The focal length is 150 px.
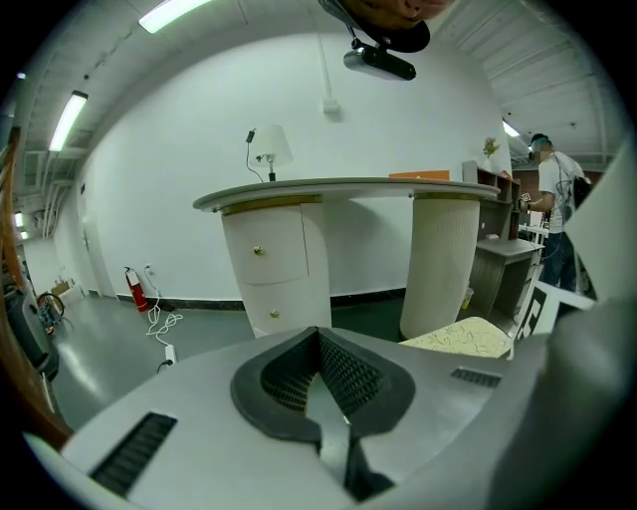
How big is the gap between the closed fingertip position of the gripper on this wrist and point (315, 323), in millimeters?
494

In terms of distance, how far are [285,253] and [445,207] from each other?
558 millimetres

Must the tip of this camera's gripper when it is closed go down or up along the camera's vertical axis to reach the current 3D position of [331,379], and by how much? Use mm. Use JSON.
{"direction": "down", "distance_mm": 30}

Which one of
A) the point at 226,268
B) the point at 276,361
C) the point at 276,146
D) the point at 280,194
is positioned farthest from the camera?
the point at 226,268

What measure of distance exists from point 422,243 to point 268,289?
598 millimetres

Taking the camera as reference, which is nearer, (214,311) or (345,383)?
(345,383)

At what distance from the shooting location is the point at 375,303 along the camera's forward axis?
1.031 m

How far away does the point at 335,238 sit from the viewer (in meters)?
0.915

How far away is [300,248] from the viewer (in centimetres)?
45.0

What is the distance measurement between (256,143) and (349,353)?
31.63 inches

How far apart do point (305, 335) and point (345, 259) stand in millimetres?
883

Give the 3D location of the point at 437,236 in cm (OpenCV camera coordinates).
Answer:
(44.4, -6.7, 46.1)

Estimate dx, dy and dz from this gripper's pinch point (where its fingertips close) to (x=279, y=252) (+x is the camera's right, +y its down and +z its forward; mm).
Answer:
(-112, -60, 313)

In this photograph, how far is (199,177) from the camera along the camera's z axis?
796 millimetres

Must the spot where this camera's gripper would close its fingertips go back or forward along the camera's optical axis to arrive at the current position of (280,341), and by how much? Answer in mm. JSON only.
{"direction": "back", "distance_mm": 22}

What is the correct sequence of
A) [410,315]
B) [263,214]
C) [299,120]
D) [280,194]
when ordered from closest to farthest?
[280,194], [263,214], [410,315], [299,120]

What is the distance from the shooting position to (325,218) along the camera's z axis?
0.879m

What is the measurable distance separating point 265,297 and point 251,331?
593mm

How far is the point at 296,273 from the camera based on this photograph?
45.8 centimetres

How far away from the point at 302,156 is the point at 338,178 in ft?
2.025

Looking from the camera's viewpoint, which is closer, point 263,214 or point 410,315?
point 263,214

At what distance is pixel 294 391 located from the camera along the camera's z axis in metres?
0.076

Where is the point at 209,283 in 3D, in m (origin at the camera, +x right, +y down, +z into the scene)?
(-0.827, 0.223, 1.023)

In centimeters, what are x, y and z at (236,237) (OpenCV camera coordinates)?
(-23.3, -5.1, 41.1)

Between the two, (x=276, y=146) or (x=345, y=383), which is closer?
(x=345, y=383)

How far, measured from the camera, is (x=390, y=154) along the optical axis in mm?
777

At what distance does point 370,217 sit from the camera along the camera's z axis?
87.7 centimetres
